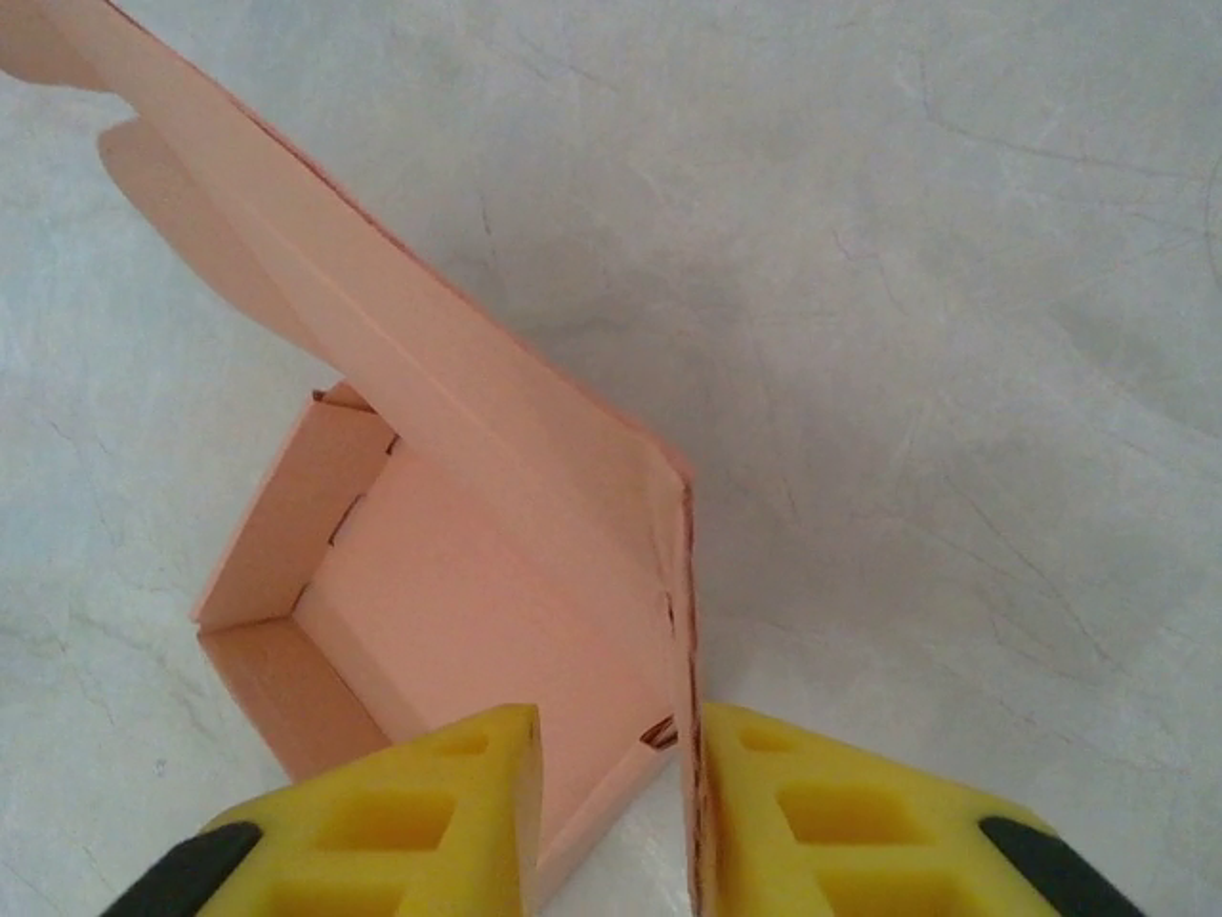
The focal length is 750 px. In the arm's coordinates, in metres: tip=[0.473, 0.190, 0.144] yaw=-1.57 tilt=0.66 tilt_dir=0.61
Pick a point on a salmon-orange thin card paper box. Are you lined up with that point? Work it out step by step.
Salmon-orange thin card paper box: at (464, 535)
Spot straight below the gripper: (796, 612)
Error right in the picture ≈ -0.114 m
Error up in the picture ≈ 0.021 m
Picture right, in the arm's axes = (cos(yaw), sin(yaw)) = (cos(-1.57), sin(-1.57)) = (0.001, -1.000)
Picture up, in the arm's axes = (-sin(yaw), cos(yaw)) = (1.000, 0.001)
Move = error right × picture right + error up × picture up = -0.114 × (0.001, -1.000) + 0.021 × (1.000, 0.001) = (0.021, 0.114) m
New position = tip + move = (0.473, 0.190) + (0.021, 0.114) = (0.494, 0.304) m
Distance to move = √(0.021² + 0.114²) = 0.116 m
Lined up (within 0.02 m)? 0.116 ≥ 0.02, so no
